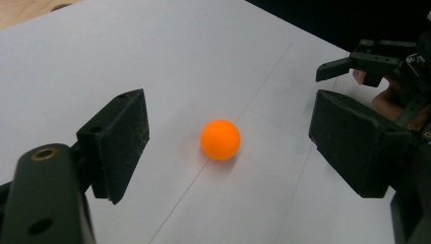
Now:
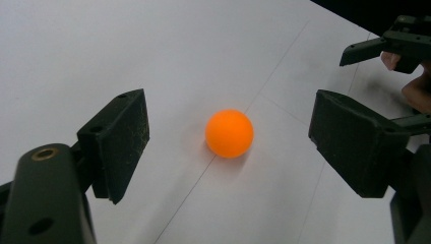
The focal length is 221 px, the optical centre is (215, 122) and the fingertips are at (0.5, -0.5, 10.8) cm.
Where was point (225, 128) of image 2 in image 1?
[216, 135]
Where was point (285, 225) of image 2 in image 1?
[269, 219]
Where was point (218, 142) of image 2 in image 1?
[211, 147]
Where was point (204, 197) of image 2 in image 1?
[199, 195]
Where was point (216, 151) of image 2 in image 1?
[209, 155]
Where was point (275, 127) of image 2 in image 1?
[262, 135]
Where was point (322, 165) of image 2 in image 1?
[303, 167]
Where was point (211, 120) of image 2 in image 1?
[205, 128]
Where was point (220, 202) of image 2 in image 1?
[213, 199]
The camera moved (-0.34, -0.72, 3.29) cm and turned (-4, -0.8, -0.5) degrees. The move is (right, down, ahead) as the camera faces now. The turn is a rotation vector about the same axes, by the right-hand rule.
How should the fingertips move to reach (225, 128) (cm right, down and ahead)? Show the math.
Same point in image 1: (216, 135)
Lens distortion: small
Without the rotation = (216, 135) rotated by (4, 0.8, 0.5) degrees = (219, 120)
Disparity in y = 120 - 128 = -8 px, too small to triangulate
Depth ≈ 16.7 cm
Right of the camera = (x - centre x) · depth / focal length = (225 - 215) · 16.7 / 221 = 0.8 cm
Down from the camera = (y - centre y) · depth / focal length = (128 - 122) · 16.7 / 221 = 0.5 cm
From the fingertips = (right, down, depth) - fingertips = (0.8, 0.5, 16.7) - (0.5, -0.5, 10.8) = (0.3, 1.0, 5.9) cm
Between the fingers? no
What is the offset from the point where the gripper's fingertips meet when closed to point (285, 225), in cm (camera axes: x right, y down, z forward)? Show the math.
Same point in image 1: (269, 219)
Lens distortion: small
Without the rotation = (269, 219) rotated by (4, 0.8, 0.5) degrees = (270, 202)
Disparity in y = 202 - 225 = -23 px
Pixels from centre = 202 - 122 = 80 px
Depth = (focal length · move down - pixels from centre · move ahead) / disparity = (221 · (-0.72) - 80 · 3.29) / (-23) = (-159.12 - 263.2) / (-23) = -422.32 / (-23) = 18.4 cm
Right of the camera = (x - centre x) · depth / focal length = (285 - 215) · 18.4 / 221 = 5.8 cm
Down from the camera = (y - centre y) · depth / focal length = (225 - 122) · 18.4 / 221 = 8.6 cm
From the fingertips = (right, down, depth) - fingertips = (5.8, 8.6, 18.4) - (0.5, -0.5, 10.8) = (5.3, 9.1, 7.6) cm
Between the fingers? no
